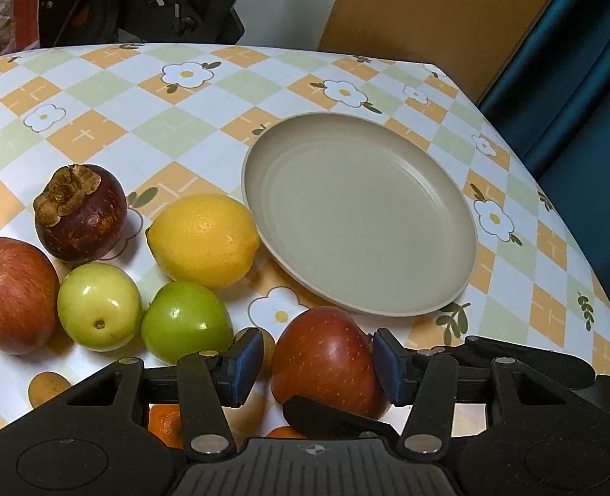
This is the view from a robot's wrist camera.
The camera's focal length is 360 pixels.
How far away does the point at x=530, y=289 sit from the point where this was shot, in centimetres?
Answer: 30.4
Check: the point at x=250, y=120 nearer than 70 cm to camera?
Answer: yes
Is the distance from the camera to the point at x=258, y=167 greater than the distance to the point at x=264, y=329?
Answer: yes
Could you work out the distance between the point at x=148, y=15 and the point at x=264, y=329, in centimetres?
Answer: 104.0
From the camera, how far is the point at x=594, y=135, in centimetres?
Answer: 38.2
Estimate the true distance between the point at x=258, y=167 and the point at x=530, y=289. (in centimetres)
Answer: 27.6
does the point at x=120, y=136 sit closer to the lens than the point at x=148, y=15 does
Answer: yes
